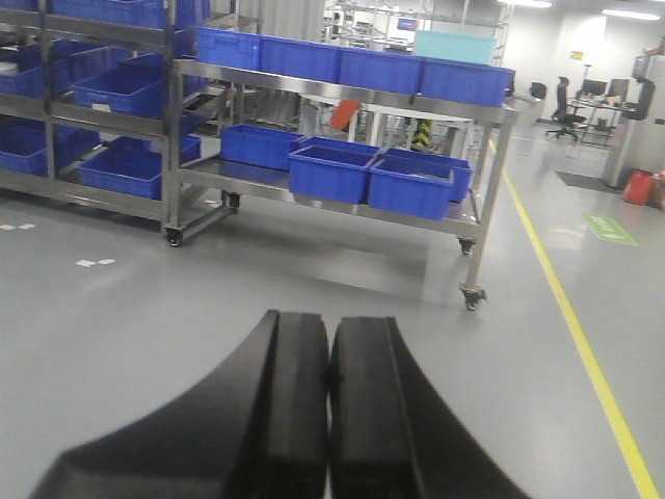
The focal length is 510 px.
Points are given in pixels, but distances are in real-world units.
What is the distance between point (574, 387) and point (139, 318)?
155.5 cm

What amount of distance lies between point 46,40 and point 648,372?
2940 mm

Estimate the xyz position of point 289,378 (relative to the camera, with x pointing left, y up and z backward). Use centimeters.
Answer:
(0.5, -2.7, -9.2)

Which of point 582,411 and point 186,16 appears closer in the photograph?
point 582,411

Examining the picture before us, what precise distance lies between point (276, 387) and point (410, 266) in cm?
253.4

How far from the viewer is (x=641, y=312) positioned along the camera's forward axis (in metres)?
2.456

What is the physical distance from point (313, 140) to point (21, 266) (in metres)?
1.447

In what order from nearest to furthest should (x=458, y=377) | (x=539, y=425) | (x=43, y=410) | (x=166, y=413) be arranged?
(x=166, y=413)
(x=43, y=410)
(x=539, y=425)
(x=458, y=377)

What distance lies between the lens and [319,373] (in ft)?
0.313

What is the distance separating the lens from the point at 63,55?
2.792 metres

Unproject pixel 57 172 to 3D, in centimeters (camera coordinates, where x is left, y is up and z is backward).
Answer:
(133.1, 28.2, -262.3)

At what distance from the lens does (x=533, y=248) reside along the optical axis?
10.099 feet

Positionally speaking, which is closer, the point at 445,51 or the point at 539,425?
the point at 539,425

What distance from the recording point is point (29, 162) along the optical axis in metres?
2.581

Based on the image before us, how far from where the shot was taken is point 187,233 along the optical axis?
8.407 feet

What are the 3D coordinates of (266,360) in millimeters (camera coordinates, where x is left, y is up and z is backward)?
(10, -24, -91)

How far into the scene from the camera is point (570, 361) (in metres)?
1.971

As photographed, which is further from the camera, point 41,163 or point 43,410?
point 41,163

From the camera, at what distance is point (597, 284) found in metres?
2.703

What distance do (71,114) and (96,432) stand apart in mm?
1653

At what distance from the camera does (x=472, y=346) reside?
1961 mm

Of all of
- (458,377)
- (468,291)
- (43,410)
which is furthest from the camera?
(468,291)

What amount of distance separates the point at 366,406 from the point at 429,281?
2.428 meters
